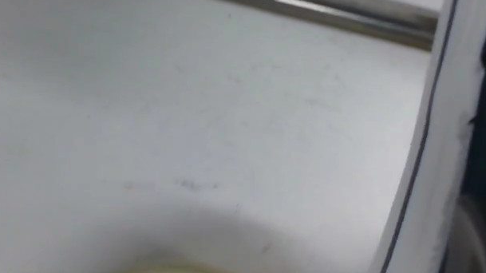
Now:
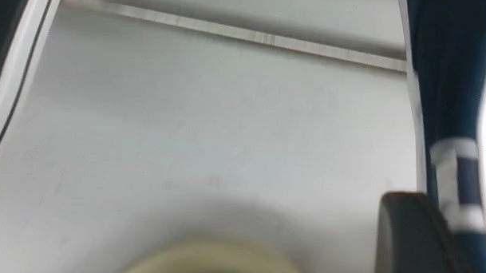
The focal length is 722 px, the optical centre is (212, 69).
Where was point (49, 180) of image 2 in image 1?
out of view
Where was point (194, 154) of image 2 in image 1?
[162, 143]
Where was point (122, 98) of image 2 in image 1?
[75, 70]
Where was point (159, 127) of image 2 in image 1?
[120, 108]
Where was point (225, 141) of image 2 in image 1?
[201, 129]
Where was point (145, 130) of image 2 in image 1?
[102, 111]
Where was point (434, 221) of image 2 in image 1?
on the gripper
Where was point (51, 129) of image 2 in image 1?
out of view
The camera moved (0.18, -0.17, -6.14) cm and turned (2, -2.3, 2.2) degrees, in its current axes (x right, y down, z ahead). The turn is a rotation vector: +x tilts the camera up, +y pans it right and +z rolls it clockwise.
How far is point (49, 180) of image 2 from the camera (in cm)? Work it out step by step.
In image 1: out of view, so can't triangulate
Depth ≈ 32.2 cm
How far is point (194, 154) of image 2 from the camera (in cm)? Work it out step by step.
In image 1: (162, 143)
Lens distortion: small
Corrected for the turn = (162, 143) rotated by (-2, 2.3, -2.2) degrees = (194, 170)
Shift in y = 170 − 154 = 16 px
Pixels from centre = 170 − 69 = 101 px
Depth = (focal length × move down − pixels from centre × move ahead) / shift = (722 × (-0.17) − 101 × (-6.14)) / 16 = (-122.74 − (-620.14)) / 16 = 497.4 / 16 = 31.1 cm
